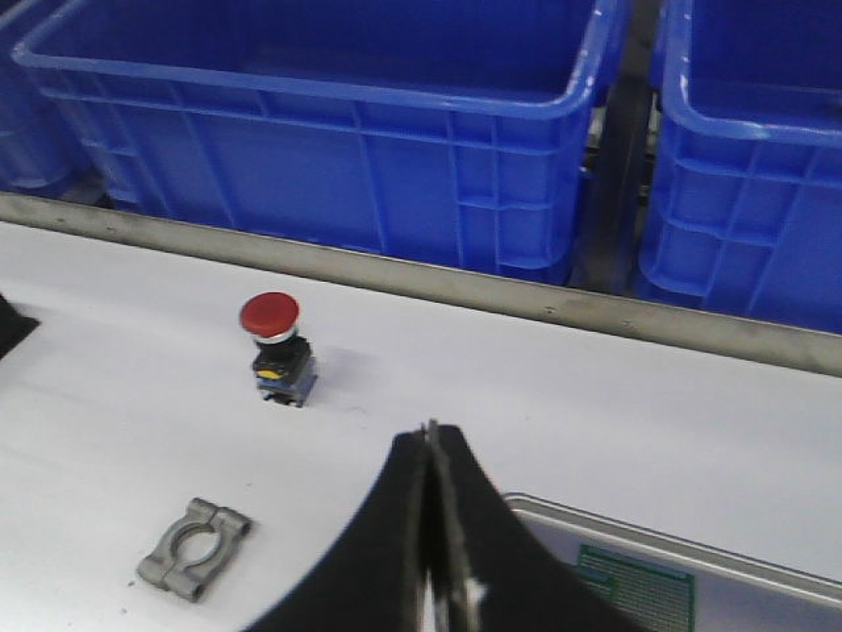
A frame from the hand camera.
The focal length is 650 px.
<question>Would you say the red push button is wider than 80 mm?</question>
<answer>Nope</answer>
